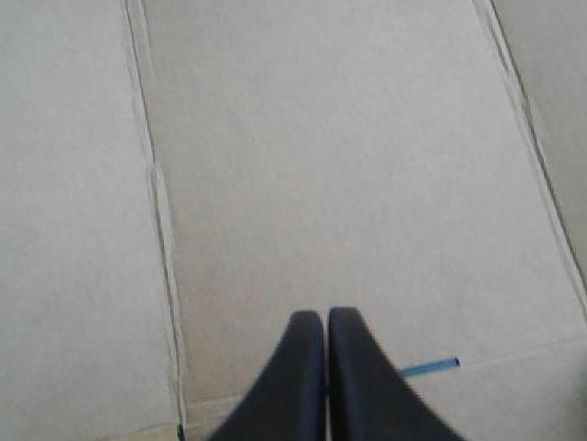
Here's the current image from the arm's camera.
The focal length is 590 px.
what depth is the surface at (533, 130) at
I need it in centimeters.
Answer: 26.2
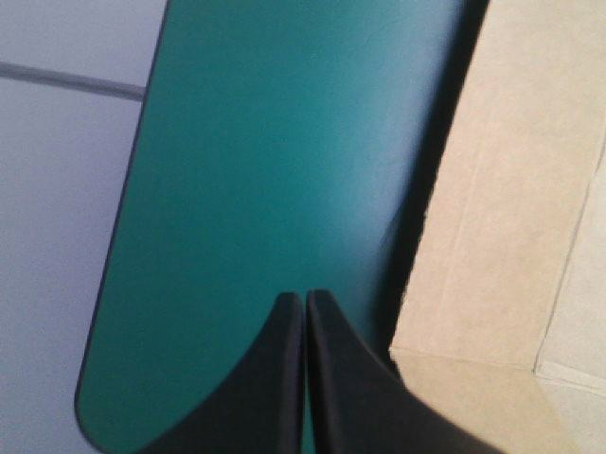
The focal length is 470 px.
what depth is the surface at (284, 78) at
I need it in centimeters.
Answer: 26.0
